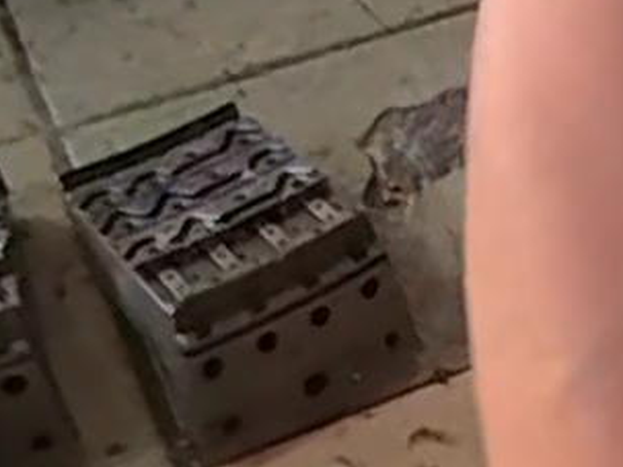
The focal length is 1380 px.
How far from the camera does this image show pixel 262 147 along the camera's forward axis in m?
0.554

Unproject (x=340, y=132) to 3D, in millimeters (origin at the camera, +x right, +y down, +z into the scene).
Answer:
(13, -44, 611)

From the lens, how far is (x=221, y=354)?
486 millimetres

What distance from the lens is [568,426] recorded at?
1.033 ft

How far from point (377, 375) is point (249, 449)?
5.4 centimetres

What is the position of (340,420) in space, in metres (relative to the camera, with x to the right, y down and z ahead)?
(0.011, 0.070, 0.525)

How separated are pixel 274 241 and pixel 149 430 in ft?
0.322

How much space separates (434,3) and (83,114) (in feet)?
0.571

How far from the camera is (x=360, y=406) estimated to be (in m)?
0.528

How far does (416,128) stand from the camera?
1.995 feet

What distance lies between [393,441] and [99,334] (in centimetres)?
12.1

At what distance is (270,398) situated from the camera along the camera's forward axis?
505 millimetres

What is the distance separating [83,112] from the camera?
0.618m

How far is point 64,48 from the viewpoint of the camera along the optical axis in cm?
64.1

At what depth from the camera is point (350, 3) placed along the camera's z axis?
0.664 metres

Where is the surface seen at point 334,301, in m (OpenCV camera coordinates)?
(0.009, 0.024, 0.503)

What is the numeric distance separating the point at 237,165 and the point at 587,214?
248 mm
